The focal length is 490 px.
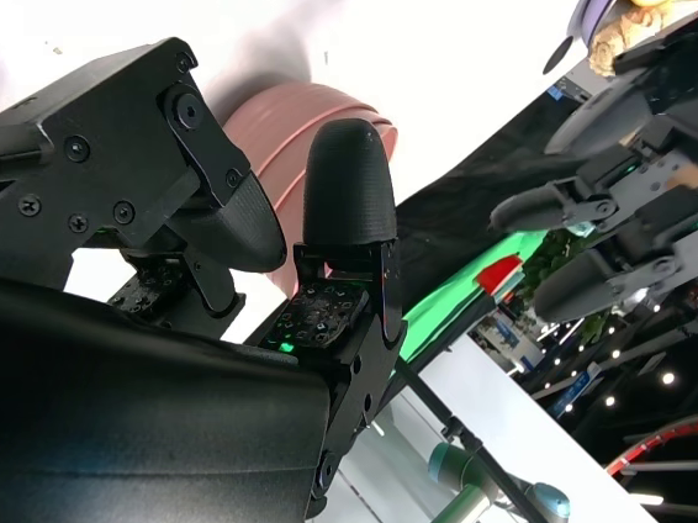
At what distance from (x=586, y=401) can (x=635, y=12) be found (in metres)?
5.276

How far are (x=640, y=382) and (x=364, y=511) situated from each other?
3.904 metres

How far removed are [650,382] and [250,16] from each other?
216.22 inches

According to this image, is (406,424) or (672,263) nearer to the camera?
(672,263)

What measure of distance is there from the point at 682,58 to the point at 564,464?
198.9cm

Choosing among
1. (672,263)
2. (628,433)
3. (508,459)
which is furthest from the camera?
(628,433)

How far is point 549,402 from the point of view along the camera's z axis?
5.284 metres

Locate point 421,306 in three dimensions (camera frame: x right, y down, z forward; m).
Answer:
(0.131, 0.082, 0.889)

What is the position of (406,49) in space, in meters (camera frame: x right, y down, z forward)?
(0.045, -0.168, 0.383)

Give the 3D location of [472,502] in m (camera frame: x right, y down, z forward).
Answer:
(0.323, 0.628, 1.269)

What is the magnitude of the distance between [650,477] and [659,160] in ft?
17.810

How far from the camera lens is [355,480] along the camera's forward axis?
80.29 inches

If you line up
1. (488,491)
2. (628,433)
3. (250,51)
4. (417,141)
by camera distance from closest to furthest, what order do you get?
(250,51) → (417,141) → (488,491) → (628,433)

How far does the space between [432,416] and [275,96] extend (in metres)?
2.046

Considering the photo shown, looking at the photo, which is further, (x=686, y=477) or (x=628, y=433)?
(x=628, y=433)

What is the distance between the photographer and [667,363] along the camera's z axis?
4.559 m

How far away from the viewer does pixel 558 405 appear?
5.220 meters

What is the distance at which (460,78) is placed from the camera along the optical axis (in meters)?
0.500

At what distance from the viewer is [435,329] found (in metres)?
1.076

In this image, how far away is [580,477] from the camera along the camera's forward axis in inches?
72.47

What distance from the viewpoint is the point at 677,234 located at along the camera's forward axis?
217 millimetres

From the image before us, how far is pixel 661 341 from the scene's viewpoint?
14.749ft
